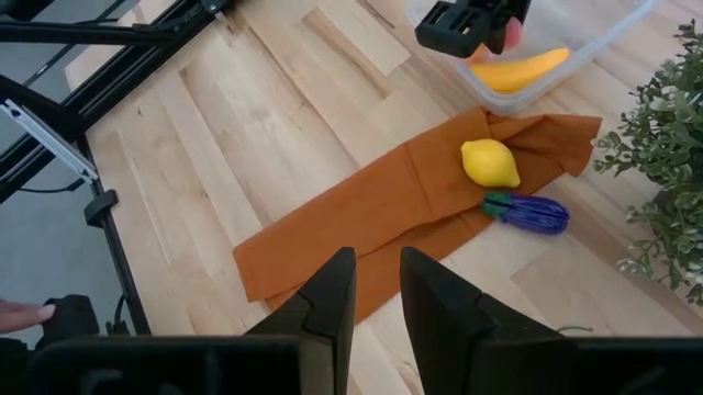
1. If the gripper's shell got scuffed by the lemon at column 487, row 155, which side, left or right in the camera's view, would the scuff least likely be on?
left
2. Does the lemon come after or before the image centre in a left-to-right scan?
after
